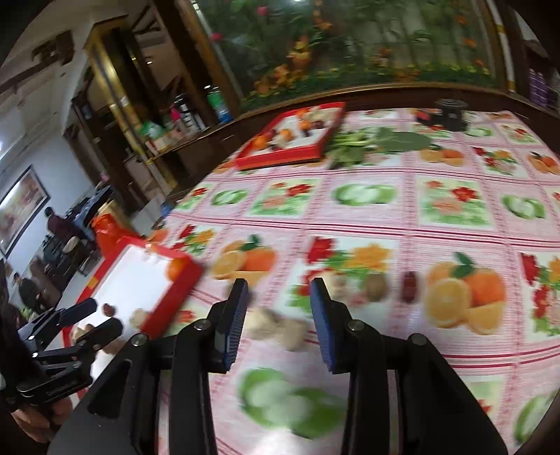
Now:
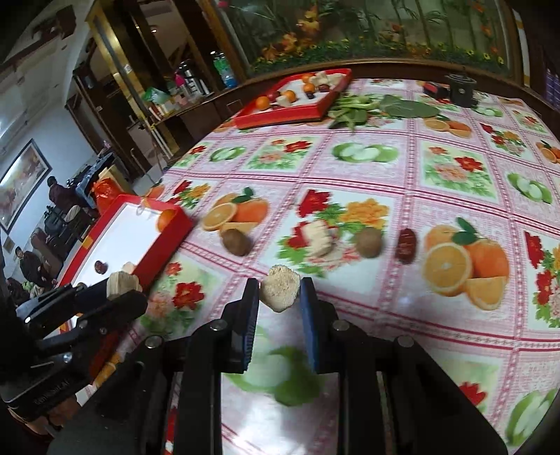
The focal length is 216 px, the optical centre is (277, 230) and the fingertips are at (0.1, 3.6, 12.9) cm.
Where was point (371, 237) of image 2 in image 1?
[378, 284]
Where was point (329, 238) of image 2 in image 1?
[338, 285]
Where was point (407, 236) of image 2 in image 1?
[410, 279]
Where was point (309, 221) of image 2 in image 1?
[317, 269]
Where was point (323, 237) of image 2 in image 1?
[334, 287]
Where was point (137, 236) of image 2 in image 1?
[145, 282]
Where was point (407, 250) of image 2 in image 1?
[410, 292]
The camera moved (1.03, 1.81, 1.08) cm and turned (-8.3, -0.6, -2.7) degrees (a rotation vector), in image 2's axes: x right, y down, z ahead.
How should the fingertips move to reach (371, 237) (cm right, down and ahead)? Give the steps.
In image 1: (378, 284)
Lens distortion: too large to triangulate
Depth by eye ≈ 14.4 cm
Right of the camera ≈ 6.8 cm
Down from the camera ≈ 0.5 cm
From the fingertips = (right, down, depth) − fingertips = (6.8, 0.5, 14.4) − (0.1, 3.6, 12.9) = (6.7, -3.1, 1.5) cm
Between the fingers? no
